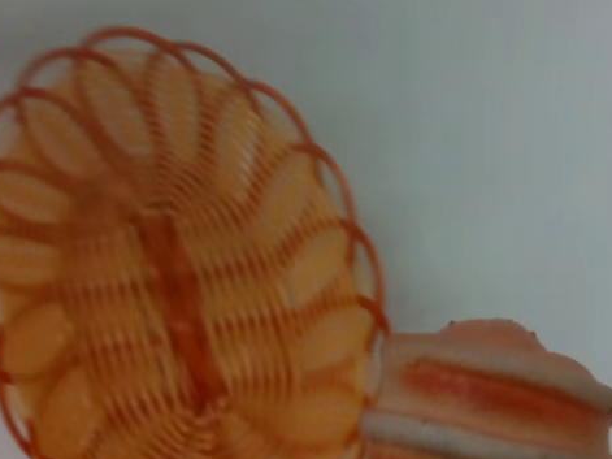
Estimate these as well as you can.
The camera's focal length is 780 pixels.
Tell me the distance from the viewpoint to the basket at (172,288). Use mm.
About 289 millimeters.

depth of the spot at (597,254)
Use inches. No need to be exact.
About 13 inches.

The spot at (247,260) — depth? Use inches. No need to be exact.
About 12 inches.

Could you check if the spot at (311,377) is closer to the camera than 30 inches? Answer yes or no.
Yes.

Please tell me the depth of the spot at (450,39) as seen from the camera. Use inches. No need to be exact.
About 14 inches.

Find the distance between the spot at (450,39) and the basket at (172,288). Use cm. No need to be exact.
About 17 centimeters.

